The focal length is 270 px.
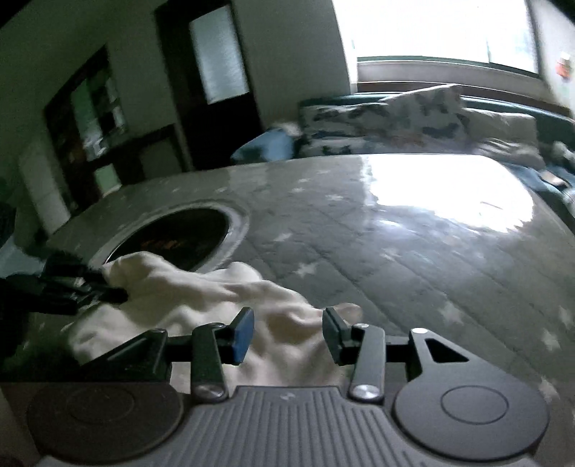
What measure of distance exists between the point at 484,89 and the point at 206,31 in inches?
99.00

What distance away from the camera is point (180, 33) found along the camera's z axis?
1.750 m

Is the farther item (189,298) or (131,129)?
(131,129)

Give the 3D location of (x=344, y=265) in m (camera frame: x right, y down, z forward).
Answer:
(0.054, 0.016, 0.252)

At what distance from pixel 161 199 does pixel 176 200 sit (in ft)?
0.189

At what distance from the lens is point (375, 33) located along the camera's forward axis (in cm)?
174.3

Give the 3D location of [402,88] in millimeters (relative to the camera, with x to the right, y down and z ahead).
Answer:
(892, -1255, 1669)

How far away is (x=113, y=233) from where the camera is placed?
45.4cm

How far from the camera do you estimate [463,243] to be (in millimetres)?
241

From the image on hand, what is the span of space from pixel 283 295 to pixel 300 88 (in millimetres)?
1956

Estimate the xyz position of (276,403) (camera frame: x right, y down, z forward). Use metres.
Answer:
(-0.003, 0.032, 0.049)

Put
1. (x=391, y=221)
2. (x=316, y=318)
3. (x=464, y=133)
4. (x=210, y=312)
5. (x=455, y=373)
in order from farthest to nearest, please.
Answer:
(x=464, y=133)
(x=391, y=221)
(x=210, y=312)
(x=316, y=318)
(x=455, y=373)

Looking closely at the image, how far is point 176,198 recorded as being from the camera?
1.716 feet

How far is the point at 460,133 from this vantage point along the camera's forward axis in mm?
1297

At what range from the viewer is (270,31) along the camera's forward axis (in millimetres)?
1479

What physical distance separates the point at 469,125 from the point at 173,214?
1.736m

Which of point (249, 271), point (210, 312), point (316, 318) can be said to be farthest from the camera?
point (249, 271)

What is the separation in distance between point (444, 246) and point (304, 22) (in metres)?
1.971

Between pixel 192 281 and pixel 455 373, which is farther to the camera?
pixel 192 281

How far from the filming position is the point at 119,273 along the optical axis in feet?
0.858

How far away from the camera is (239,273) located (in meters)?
0.240

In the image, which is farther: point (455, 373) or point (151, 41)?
point (151, 41)

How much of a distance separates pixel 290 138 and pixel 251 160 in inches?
16.74
